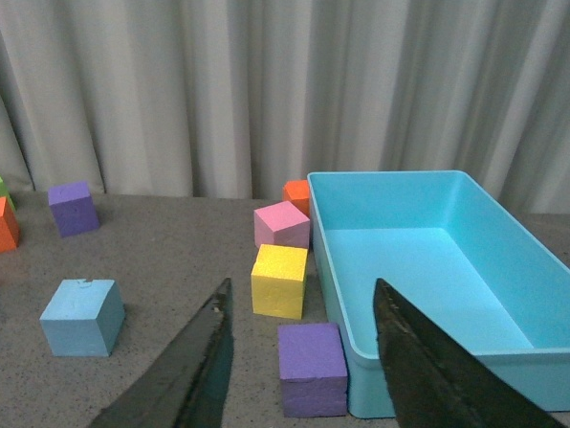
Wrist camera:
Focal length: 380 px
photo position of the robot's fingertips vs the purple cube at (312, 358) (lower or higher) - Higher.
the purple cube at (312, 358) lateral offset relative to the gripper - 34 mm to the right.
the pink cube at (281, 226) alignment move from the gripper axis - 14 mm to the right, 214 mm down.
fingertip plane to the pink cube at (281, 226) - 352 mm.
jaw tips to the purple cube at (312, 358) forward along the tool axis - 148 mm.
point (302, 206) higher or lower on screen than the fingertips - Higher.
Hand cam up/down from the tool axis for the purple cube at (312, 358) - Down.
